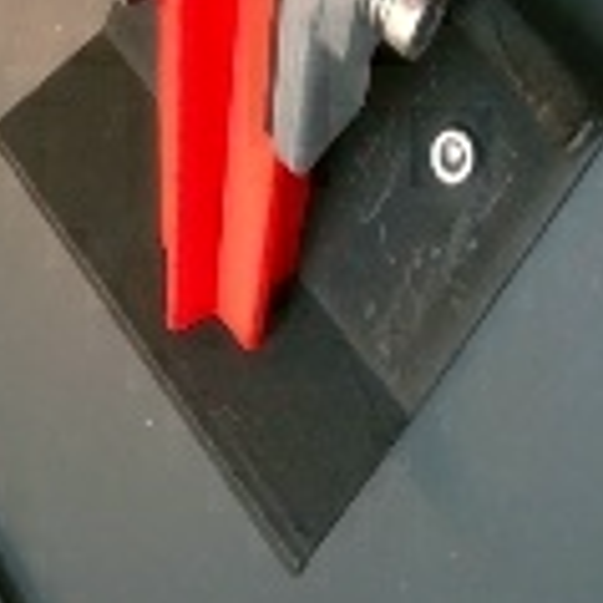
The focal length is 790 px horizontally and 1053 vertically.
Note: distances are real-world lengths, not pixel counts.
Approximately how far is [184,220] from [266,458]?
0.158 feet

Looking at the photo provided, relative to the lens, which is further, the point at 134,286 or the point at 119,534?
the point at 119,534

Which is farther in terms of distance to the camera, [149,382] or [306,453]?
[149,382]

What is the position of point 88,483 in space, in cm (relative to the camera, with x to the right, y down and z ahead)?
(-7.1, 4.6, 26.3)

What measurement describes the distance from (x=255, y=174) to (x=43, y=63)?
0.375 ft

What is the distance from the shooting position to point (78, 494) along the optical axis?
26.6cm

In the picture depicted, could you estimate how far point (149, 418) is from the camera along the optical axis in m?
0.25

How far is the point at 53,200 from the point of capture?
204 mm

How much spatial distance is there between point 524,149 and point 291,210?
0.171 ft

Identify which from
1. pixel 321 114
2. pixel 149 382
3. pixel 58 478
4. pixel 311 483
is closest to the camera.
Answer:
pixel 321 114

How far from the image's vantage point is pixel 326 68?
124 mm

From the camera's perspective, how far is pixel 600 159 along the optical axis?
0.595 feet

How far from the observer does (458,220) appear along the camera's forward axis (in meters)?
0.19

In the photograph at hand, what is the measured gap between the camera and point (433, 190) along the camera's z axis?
7.50 inches

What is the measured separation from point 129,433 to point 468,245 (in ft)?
0.39

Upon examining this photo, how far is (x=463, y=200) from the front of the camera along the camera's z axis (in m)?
0.19

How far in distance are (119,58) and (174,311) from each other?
0.06 m

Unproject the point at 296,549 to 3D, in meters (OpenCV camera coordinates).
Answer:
(-0.002, 0.042, 0.187)

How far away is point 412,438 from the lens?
0.691ft

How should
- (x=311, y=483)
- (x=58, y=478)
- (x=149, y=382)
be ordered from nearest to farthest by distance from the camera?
(x=311, y=483) → (x=149, y=382) → (x=58, y=478)

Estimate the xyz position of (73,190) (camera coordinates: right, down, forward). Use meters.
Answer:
(-0.061, -0.022, 0.206)

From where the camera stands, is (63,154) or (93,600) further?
(93,600)

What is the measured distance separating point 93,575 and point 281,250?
0.13 meters
